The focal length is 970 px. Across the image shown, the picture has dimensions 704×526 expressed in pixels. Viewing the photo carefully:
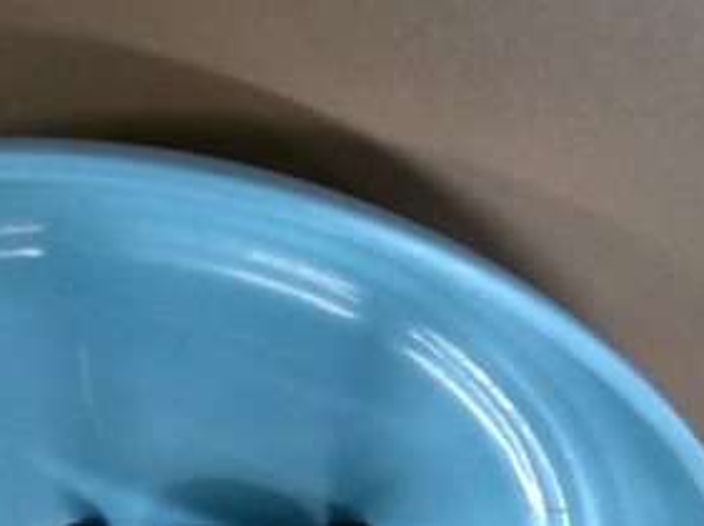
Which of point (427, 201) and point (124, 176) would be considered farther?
point (427, 201)

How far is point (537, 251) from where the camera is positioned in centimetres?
13.6

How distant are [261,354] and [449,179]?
0.119 feet

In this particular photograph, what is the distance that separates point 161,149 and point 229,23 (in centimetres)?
1.9

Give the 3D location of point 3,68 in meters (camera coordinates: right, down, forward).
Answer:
(-0.043, -0.024, 0.117)

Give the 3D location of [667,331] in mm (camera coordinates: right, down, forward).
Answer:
(46, 10, 145)

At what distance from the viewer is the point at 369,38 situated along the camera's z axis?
0.118 metres

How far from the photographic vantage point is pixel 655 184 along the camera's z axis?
13.1 centimetres

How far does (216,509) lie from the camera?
6.07 inches

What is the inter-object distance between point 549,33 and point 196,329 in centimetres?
6.1

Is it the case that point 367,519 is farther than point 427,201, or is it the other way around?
point 367,519

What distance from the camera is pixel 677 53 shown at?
0.396ft

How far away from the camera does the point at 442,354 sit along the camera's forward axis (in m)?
0.136

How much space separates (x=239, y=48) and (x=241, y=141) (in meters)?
0.013

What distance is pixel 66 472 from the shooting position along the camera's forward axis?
15.0 cm

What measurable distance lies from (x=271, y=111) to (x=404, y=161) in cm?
1.9

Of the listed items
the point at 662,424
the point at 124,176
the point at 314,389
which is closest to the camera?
the point at 124,176

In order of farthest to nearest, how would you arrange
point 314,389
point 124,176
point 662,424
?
point 314,389, point 662,424, point 124,176

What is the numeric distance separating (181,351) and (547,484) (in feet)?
0.194

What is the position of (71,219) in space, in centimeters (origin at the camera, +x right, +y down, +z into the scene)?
(-3.6, -0.6, 12.1)

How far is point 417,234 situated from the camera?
10.2cm

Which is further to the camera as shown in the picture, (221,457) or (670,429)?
(221,457)

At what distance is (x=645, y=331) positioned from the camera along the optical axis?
145 millimetres
